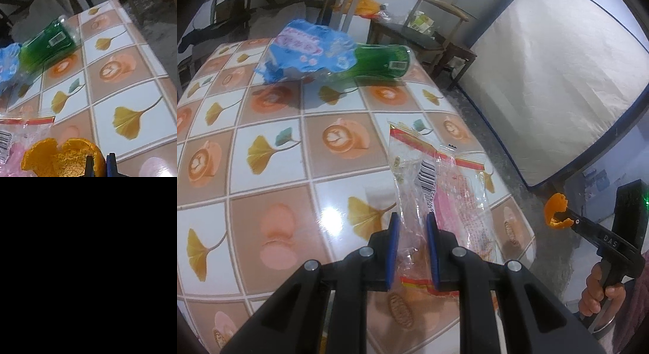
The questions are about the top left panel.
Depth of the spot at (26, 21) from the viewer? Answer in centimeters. 141.7cm
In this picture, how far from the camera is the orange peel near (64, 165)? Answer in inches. 4.7in
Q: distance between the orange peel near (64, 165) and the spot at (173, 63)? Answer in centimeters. 92.9cm
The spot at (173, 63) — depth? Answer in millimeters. 928mm
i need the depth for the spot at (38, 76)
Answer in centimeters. 43.8cm
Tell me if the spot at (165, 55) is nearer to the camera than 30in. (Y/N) N
